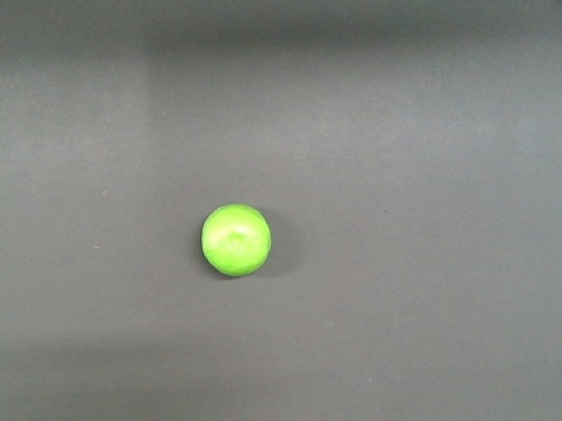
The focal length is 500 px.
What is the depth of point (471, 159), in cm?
56.9
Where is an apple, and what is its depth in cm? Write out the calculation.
Location: (235, 240)
Endpoints: (236, 204), (236, 276)
Size in the image = 276 - 204 = 72 px
Physical size ≈ 7.7 cm
Distance from the camera = focal length × physical size / size in the image = 500 × 7.7 / 72 = 53.5 cm
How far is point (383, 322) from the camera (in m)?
0.600
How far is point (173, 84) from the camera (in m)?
0.563
